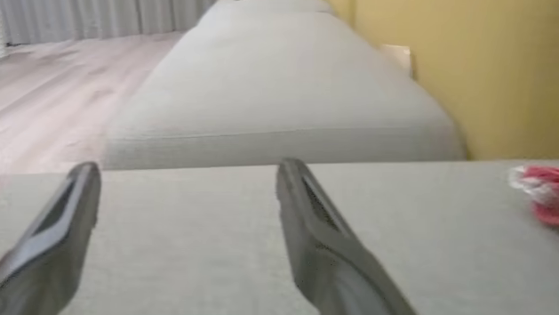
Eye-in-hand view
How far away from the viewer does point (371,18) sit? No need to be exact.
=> 138 centimetres
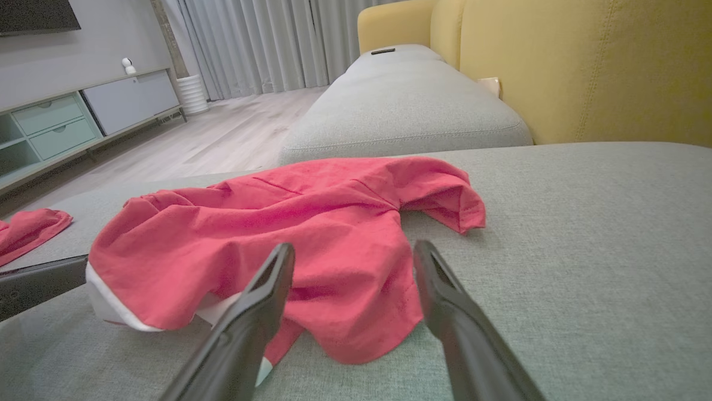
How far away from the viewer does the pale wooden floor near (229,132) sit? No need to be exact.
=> 236 centimetres
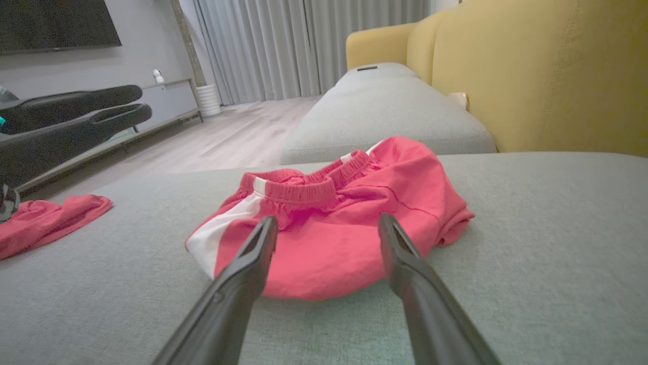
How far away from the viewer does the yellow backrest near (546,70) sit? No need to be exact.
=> 46 centimetres
